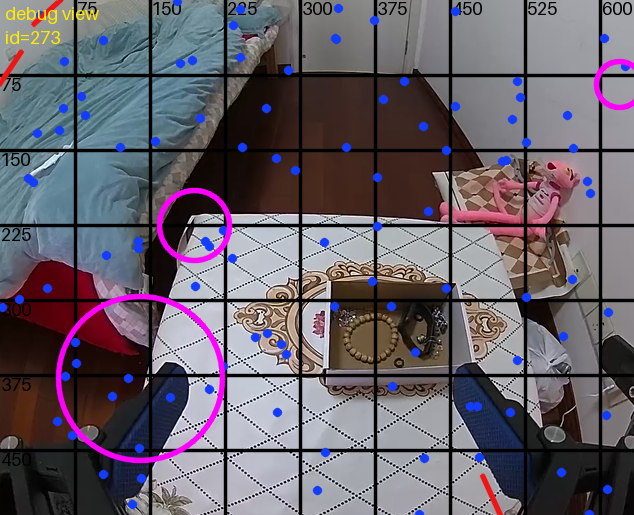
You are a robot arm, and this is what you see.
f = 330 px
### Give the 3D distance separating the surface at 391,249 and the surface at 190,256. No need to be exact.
~34cm

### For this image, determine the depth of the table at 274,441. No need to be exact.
~35cm

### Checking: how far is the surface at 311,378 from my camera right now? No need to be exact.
~41cm

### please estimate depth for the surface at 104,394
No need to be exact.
~77cm

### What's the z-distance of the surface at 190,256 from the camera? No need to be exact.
~53cm

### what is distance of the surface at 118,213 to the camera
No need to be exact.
~48cm

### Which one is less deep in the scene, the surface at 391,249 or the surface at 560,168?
the surface at 391,249

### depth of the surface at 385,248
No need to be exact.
~54cm

